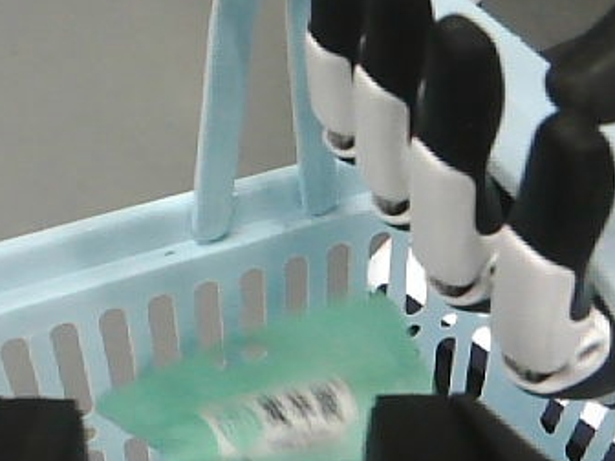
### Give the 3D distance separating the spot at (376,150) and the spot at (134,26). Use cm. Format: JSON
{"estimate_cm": 138.4}

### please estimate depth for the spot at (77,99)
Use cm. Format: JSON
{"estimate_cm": 140.2}

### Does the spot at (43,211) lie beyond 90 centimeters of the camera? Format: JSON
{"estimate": true}

